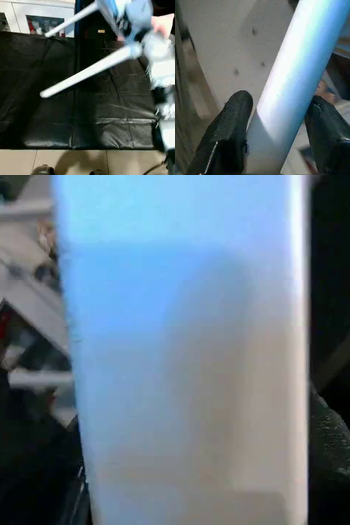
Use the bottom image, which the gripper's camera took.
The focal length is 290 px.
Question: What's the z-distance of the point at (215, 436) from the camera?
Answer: 0.060 m

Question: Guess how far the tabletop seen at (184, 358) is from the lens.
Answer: 0.057 m

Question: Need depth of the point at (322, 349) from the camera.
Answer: 0.569 m

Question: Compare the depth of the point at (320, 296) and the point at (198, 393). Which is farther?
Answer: The point at (320, 296)

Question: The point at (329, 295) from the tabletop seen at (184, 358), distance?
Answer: 0.598 m

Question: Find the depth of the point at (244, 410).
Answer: 0.058 m

